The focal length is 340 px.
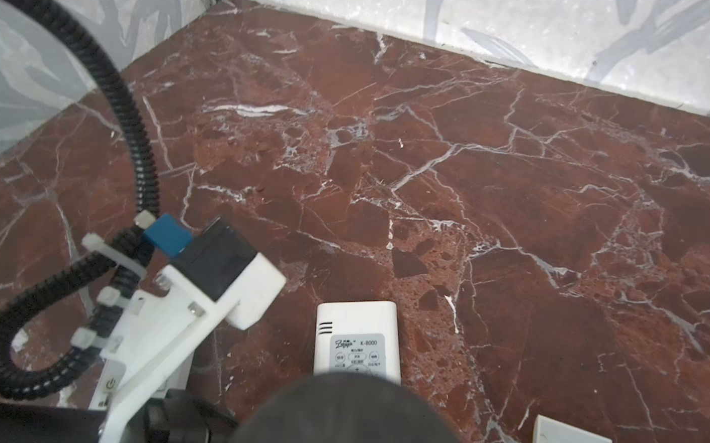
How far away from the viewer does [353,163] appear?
1.087 feet

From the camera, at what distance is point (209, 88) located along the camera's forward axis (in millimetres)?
429

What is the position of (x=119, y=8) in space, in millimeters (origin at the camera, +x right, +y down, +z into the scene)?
(-340, -288, 522)

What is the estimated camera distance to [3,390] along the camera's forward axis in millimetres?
126

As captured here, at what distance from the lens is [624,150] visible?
0.995ft

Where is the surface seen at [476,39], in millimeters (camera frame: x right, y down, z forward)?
(153, -212, 433)

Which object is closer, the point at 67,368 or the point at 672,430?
the point at 67,368

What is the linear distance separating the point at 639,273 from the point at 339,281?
0.22 m

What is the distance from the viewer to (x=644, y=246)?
9.82 inches

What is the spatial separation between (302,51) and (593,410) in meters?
0.45

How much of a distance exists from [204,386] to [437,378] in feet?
0.52

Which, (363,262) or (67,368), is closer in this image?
(67,368)

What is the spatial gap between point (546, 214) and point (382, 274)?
0.14 meters

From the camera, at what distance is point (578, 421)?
193 mm

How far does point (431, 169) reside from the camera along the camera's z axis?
317mm

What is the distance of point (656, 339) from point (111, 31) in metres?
0.71

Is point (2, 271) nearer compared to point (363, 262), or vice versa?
point (363, 262)

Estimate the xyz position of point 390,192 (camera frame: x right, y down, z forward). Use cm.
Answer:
(3.3, -2.4, 30.7)

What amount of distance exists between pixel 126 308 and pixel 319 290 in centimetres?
13.6

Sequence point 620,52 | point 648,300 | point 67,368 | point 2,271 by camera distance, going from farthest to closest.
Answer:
point 620,52 > point 2,271 > point 648,300 > point 67,368

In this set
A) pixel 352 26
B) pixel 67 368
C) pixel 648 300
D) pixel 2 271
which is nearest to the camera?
pixel 67 368

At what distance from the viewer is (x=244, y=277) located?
16.1 cm

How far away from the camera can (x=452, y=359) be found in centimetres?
22.0
